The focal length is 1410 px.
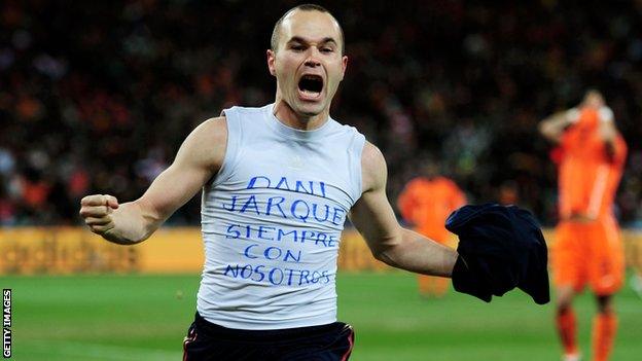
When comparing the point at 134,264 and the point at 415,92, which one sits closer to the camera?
the point at 134,264

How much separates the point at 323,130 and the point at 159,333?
10.1 meters

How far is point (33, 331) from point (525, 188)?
43.2ft

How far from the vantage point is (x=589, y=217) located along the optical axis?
12672mm

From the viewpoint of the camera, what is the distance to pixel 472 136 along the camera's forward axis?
28.0 meters

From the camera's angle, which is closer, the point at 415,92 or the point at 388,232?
the point at 388,232

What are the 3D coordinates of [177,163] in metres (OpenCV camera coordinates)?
(-0.53, -0.06, 5.20)

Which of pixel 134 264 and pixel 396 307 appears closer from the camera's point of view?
pixel 396 307

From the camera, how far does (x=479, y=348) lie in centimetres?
1395

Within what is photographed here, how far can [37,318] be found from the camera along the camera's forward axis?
56.1ft

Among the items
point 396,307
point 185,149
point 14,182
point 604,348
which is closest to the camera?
point 185,149

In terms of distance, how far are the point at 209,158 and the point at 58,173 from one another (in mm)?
19238

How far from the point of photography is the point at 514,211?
18.5 ft

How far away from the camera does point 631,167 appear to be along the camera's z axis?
90.1ft

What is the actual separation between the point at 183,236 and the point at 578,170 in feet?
42.8

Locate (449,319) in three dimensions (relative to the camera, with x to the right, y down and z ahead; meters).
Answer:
(1.57, 1.70, 17.30)

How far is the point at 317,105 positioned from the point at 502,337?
33.2 ft

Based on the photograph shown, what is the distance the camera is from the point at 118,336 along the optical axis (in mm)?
15023

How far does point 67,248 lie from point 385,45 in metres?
9.52

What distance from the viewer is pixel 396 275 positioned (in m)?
26.5

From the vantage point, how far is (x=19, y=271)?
23812 millimetres

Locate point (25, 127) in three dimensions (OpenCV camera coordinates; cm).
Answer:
(-515, -93, 2459)

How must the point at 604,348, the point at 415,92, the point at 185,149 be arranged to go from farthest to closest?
the point at 415,92 → the point at 604,348 → the point at 185,149
